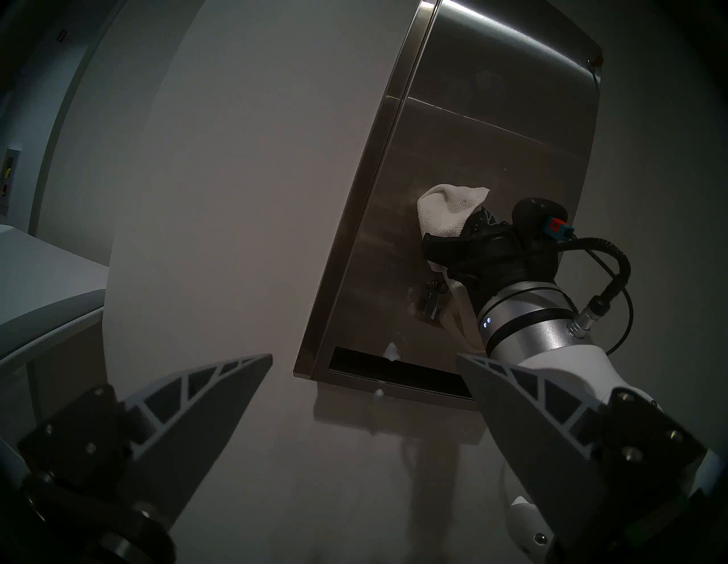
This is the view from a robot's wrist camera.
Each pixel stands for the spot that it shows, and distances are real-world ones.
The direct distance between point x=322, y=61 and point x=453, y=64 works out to eighteen centimetres.
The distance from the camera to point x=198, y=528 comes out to forty-four centimetres.
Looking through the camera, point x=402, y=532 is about fifty centimetres away.
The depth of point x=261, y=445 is forty-three centimetres.
